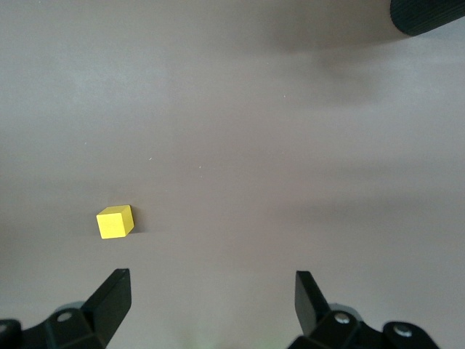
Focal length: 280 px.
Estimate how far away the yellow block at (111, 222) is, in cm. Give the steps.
True span ≈ 6.4 cm
Endpoints: (98, 225), (132, 218)
Span in the image = sqrt((132 - 98)^2 + (225 - 218)^2) = 35 px
Distance = focal length * true span / span in the image = 280 * 6.4 / 35 = 51.2 cm
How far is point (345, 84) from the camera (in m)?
0.516
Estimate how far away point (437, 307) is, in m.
0.619
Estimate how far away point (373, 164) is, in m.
0.549
